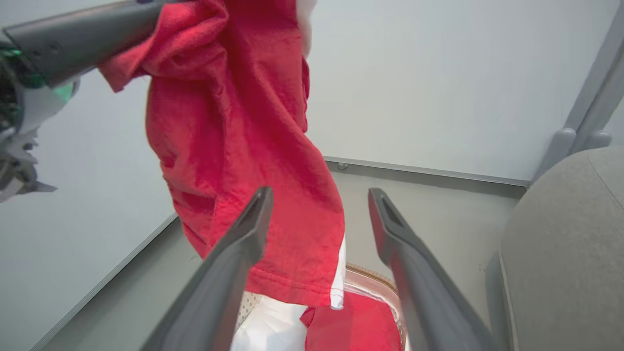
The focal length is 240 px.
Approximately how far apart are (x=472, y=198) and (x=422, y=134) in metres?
0.268

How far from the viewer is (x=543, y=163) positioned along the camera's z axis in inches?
22.65

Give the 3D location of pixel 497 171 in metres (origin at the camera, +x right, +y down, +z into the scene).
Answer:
(0.504, -0.059, 0.642)

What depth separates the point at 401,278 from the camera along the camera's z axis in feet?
0.240

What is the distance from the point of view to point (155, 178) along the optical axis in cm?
64.7

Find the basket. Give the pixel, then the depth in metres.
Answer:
(370, 280), 0.409 metres

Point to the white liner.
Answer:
(273, 326)

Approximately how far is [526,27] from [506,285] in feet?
1.632

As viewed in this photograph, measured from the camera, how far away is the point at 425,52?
0.541m

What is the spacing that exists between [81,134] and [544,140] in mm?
1046

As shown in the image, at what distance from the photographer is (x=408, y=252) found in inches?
2.90

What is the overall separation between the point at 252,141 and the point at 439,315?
0.416ft

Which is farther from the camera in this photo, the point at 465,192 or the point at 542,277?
the point at 465,192

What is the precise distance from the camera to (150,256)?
29.45 inches

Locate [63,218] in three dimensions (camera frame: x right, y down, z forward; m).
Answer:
(-0.517, 0.054, 0.467)

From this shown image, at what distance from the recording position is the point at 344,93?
67.8cm

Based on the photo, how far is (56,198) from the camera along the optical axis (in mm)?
452

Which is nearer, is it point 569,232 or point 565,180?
point 569,232

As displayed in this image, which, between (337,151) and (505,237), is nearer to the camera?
(505,237)
